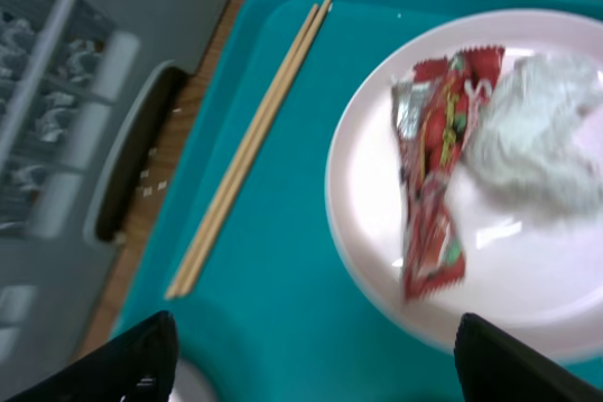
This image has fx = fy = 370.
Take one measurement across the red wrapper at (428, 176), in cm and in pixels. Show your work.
Physical span ~ 14.1 cm
Opposite edges: (406, 300), (450, 58)
Span in pixels = sqrt((450 - 406)**2 + (300 - 58)**2) = 246 px
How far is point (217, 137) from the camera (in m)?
0.28
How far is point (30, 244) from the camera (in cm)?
24.3
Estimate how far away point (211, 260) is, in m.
0.27
